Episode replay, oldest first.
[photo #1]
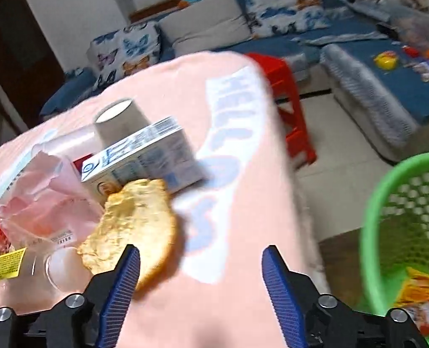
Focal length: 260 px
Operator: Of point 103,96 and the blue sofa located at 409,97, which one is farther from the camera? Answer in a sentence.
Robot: Out of the blue sofa located at 409,97 and point 103,96, the one further from the camera is the blue sofa located at 409,97.
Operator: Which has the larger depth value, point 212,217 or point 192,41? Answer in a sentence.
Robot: Of point 212,217 and point 192,41, the more remote from the camera is point 192,41.
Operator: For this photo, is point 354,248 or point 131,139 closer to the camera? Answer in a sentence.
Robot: Of point 354,248 and point 131,139, nearest the camera position is point 131,139.
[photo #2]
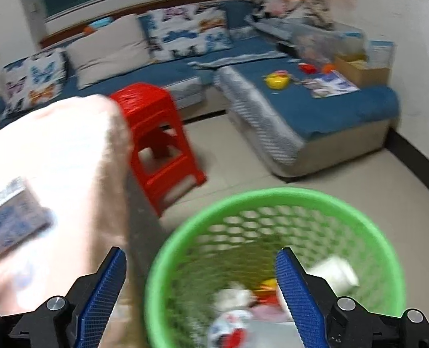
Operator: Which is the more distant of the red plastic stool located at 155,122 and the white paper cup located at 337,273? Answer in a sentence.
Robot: Comparing the red plastic stool located at 155,122 with the white paper cup located at 337,273, the object at greater depth is the red plastic stool.
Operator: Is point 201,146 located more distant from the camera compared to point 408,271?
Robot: yes
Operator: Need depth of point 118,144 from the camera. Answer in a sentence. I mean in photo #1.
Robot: The depth of point 118,144 is 250 millimeters.
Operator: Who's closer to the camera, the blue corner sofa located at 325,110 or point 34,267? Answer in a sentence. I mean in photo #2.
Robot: For the blue corner sofa located at 325,110 versus point 34,267, closer to the camera is point 34,267.
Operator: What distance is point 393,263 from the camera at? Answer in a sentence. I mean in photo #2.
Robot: Relative to the camera, point 393,263 sits at a depth of 223 millimeters.
